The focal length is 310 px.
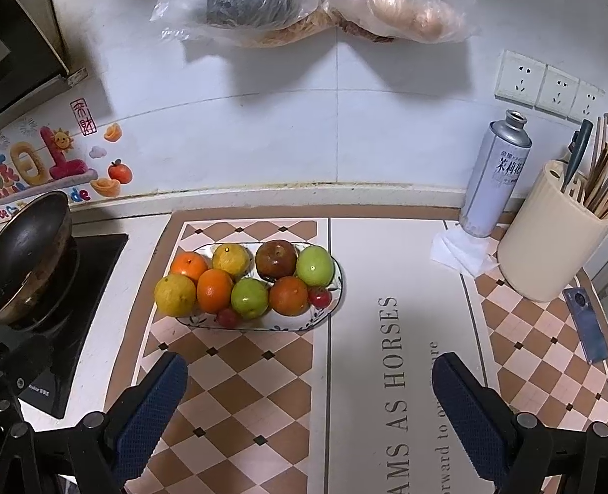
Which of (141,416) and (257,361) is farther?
(257,361)

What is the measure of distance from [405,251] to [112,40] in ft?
2.04

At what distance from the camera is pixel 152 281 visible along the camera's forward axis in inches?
19.73

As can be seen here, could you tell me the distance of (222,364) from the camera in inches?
15.65

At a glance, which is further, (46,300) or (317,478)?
(46,300)

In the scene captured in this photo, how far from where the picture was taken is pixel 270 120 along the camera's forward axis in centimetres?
47.7

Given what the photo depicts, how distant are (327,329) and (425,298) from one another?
164mm

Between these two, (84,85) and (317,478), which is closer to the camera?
(317,478)

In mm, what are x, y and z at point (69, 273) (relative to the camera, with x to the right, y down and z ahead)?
(-436, 40, 445)

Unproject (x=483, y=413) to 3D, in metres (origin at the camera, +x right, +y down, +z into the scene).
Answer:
(0.052, 0.047, 0.067)

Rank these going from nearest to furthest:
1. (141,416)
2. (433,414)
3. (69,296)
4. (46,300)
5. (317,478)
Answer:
(141,416), (317,478), (433,414), (46,300), (69,296)

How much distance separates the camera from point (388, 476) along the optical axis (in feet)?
0.93

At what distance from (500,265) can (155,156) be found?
2.215 ft

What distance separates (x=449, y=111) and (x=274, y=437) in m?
0.56

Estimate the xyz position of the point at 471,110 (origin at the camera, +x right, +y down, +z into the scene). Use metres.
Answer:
(0.281, -0.237, 0.425)

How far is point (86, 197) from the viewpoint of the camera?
60.0 cm

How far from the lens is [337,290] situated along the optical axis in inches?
17.30

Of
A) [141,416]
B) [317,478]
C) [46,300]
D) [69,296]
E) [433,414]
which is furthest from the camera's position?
[69,296]

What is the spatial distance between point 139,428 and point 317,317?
0.35 m

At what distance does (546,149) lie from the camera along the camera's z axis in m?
0.44

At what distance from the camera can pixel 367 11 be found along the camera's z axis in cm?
26.3

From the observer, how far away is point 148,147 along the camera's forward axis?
0.51 meters

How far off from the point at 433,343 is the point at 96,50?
71.6 cm
